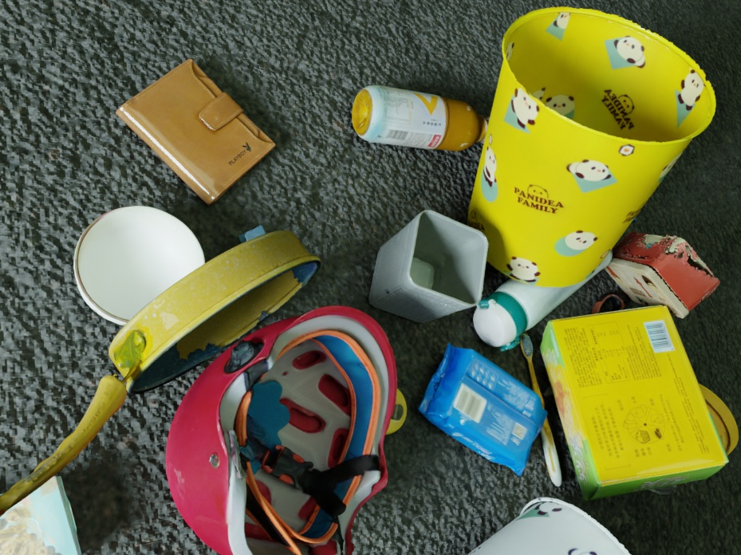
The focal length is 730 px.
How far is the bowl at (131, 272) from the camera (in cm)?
68.8
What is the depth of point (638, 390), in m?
0.842
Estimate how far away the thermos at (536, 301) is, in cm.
93.6
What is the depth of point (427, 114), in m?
0.882
